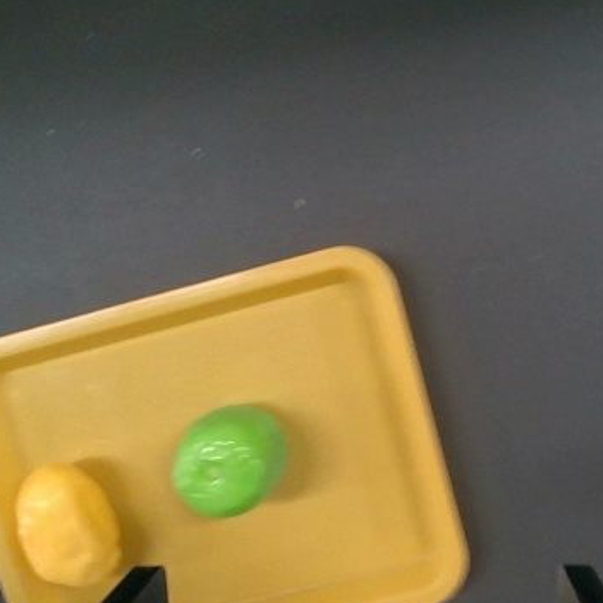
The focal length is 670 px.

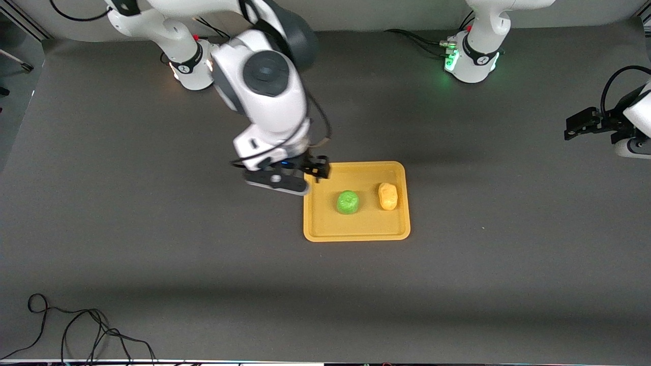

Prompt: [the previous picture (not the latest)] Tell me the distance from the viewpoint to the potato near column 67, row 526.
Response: 43.2 cm

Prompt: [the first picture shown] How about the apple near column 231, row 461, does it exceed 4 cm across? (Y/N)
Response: Y

